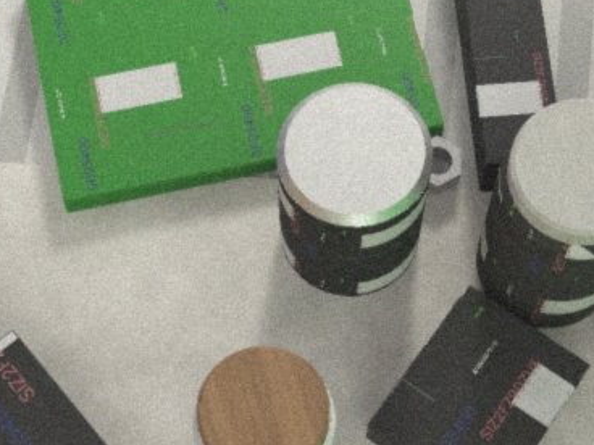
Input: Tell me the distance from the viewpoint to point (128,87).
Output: about 32.9 inches
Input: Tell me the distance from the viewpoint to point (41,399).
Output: about 29.5 inches
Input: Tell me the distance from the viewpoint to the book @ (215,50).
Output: about 33.2 inches
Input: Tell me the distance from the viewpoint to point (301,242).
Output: about 29.8 inches
